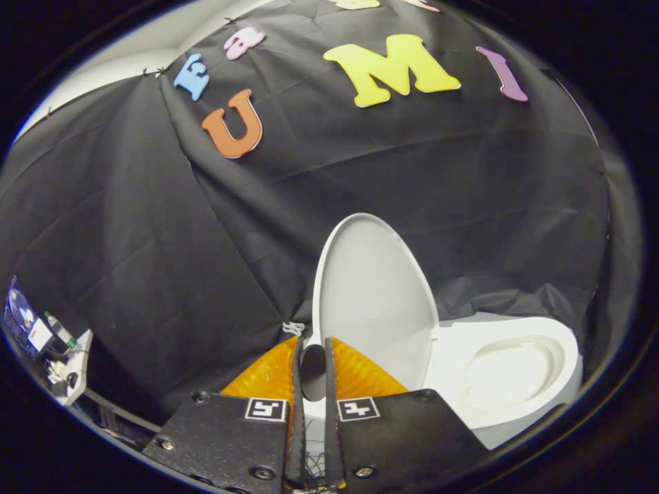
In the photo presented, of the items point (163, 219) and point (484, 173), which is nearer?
point (484, 173)

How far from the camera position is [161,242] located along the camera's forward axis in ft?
2.645

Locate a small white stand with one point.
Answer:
(75, 374)

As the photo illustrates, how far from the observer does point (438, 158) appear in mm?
686

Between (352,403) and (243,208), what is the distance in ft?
3.683

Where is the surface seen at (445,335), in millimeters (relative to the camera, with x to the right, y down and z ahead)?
(297, 250, 458)

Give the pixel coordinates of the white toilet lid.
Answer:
[374, 302]

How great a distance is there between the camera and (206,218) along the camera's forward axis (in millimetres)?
981

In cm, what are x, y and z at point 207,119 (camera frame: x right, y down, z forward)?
(-60.1, -75.6, 80.6)

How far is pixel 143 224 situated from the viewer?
73.8 cm

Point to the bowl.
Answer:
(515, 425)

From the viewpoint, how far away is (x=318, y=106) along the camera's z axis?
0.686 meters

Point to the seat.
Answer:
(509, 374)

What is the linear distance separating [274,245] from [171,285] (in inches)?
22.99

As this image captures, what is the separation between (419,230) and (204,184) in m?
1.078

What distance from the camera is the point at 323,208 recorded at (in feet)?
3.149

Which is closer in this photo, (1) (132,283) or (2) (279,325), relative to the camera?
(1) (132,283)

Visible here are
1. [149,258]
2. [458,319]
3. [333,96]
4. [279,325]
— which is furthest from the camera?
[279,325]

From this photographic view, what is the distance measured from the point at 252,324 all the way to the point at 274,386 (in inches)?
45.77

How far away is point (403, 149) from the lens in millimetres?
707

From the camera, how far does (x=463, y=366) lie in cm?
35.1
